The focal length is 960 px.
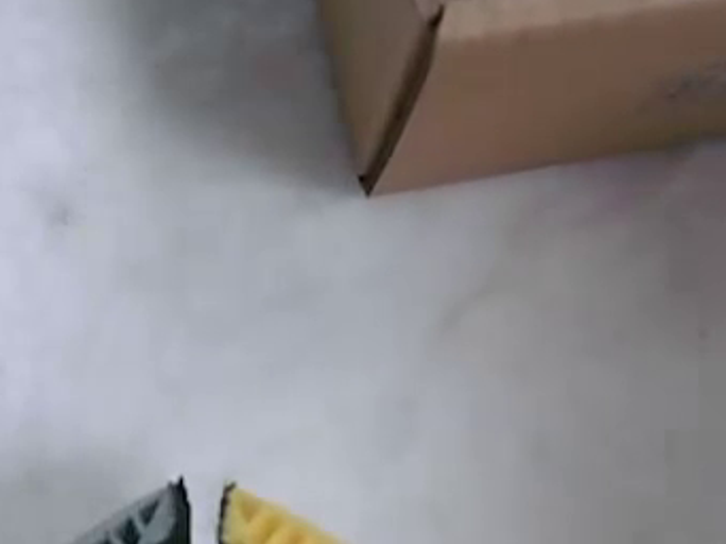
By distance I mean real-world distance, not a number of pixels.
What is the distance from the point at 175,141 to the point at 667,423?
0.091m

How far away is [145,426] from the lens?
14.4 centimetres

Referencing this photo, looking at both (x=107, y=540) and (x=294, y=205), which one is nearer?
(x=107, y=540)

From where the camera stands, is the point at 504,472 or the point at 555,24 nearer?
the point at 555,24

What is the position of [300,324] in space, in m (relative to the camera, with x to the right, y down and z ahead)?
(-0.010, 0.008, 0.152)

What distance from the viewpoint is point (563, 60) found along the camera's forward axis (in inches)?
4.69

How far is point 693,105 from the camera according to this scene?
0.483ft

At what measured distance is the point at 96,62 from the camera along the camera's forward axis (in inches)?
6.17

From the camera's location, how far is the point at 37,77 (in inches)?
6.08

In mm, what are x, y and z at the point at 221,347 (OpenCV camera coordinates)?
(-22, 12, 149)

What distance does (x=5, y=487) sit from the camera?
138 millimetres

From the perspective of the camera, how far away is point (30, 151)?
0.151m

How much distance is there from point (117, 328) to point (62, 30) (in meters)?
0.051

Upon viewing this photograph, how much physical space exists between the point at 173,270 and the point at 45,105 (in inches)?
1.36

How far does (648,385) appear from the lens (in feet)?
0.521

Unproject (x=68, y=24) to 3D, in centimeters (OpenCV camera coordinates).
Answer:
(-4.9, -4.1, 15.8)

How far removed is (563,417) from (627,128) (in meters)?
0.045

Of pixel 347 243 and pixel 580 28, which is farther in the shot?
pixel 347 243

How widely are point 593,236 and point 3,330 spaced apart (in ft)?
0.316

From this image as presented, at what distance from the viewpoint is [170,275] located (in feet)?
0.493

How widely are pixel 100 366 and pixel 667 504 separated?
0.299 feet
